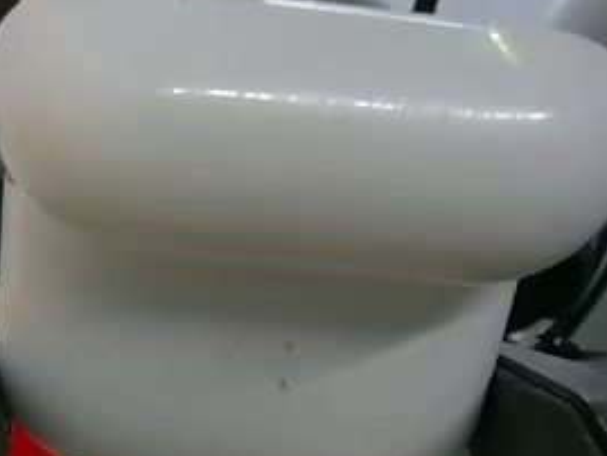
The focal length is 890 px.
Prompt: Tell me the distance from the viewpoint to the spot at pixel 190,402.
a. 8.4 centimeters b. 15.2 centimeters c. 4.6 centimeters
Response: a. 8.4 centimeters

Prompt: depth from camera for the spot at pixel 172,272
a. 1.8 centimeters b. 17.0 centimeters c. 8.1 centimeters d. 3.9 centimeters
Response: c. 8.1 centimeters

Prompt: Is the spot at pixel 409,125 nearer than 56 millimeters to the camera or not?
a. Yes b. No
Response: b. No

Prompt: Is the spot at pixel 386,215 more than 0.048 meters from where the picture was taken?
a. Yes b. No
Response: a. Yes

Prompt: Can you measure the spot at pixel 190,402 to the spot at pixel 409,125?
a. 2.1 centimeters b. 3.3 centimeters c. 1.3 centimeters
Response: b. 3.3 centimeters

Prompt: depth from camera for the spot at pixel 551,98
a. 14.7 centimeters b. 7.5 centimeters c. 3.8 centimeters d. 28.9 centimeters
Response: b. 7.5 centimeters

